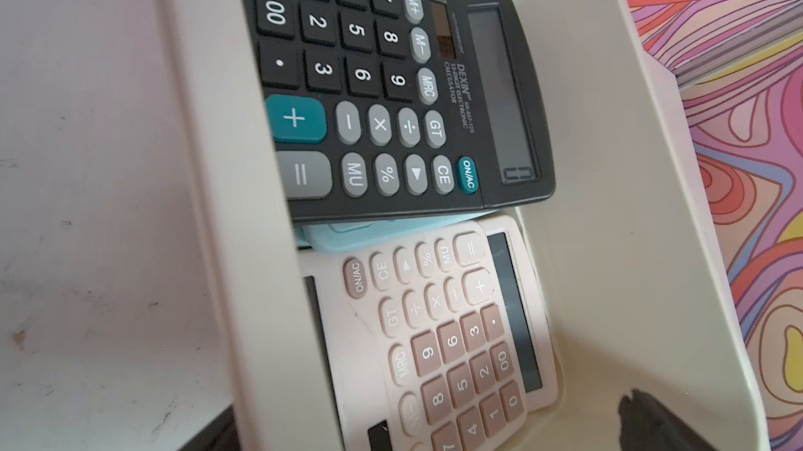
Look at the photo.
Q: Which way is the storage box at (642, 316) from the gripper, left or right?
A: Right
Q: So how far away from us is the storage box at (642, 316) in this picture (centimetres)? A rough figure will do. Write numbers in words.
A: Twenty-two centimetres
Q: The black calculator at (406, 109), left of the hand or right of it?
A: Left
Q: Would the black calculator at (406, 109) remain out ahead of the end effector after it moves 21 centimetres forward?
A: No
